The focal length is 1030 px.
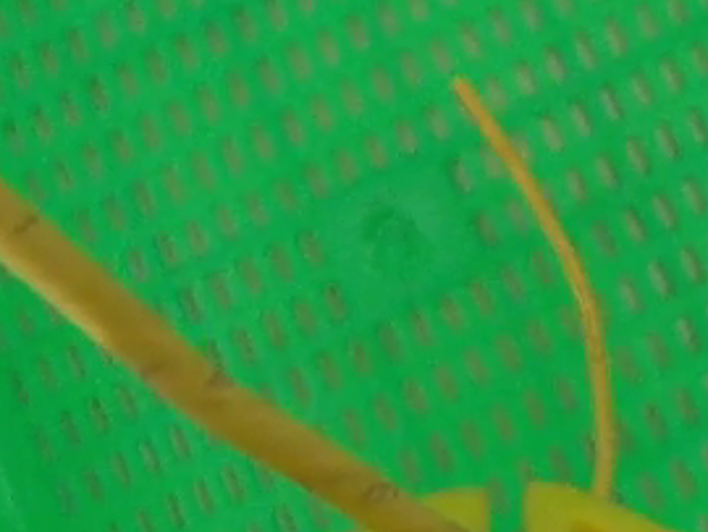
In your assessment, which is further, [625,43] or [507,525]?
[625,43]

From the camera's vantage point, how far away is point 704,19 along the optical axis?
0.192 metres

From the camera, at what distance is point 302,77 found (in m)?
0.207

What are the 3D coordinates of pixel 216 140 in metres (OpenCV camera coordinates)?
(-0.027, -0.026, 0.211)

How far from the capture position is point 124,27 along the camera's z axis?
0.213 meters

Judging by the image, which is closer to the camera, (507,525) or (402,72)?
(507,525)

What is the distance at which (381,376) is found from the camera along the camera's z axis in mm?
205

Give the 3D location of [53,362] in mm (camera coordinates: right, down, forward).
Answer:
(-59, 19, 217)

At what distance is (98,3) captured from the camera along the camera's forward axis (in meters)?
0.214

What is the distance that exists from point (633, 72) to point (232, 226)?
0.280 feet

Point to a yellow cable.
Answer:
[287, 441]

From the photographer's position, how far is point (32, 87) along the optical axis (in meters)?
0.217

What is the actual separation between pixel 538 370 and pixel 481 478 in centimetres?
2.3

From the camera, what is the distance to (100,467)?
0.216m

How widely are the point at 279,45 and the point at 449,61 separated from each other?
3.5 centimetres

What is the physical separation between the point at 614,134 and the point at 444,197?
3.6 centimetres

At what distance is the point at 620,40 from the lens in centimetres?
19.5

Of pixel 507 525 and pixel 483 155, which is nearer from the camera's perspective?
pixel 507 525
